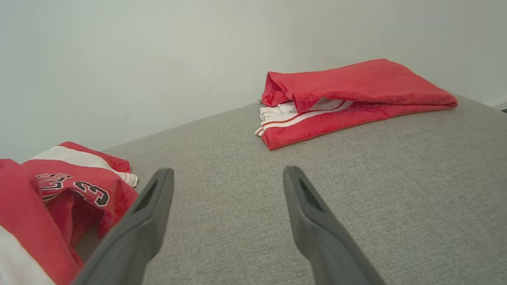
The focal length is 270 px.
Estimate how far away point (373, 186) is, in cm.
23.3
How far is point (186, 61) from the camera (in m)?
0.558
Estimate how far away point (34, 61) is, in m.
0.516
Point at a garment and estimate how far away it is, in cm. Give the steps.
Location: (321, 102)
Edge pixels: (260, 113), (419, 76)
Span in the image = sqrt((419 - 260)^2 + (113 - 76)^2) = 163 px
Actual span ≈ 21.2 cm
Distance = focal length * actual span / span in the image = 270 * 21.2 / 163 = 35.1 cm
